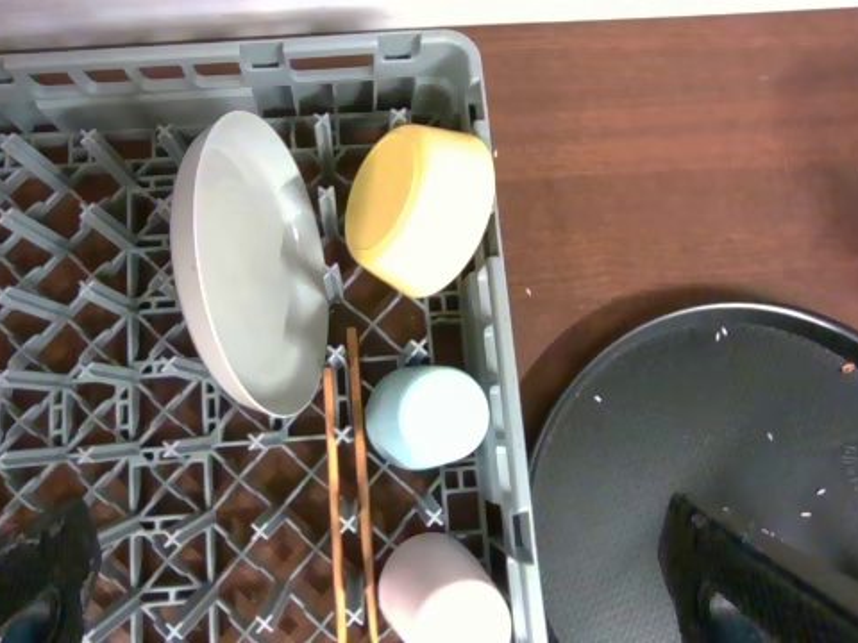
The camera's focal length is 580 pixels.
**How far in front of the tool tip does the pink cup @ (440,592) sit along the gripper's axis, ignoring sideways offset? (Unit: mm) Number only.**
160

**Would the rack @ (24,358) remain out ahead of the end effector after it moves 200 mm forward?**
Yep

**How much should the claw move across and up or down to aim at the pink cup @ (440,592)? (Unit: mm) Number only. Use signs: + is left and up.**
(-34, -213)

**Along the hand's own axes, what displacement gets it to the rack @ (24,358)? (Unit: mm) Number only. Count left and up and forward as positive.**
(+275, -147, +313)

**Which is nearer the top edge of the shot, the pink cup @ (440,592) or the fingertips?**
The fingertips

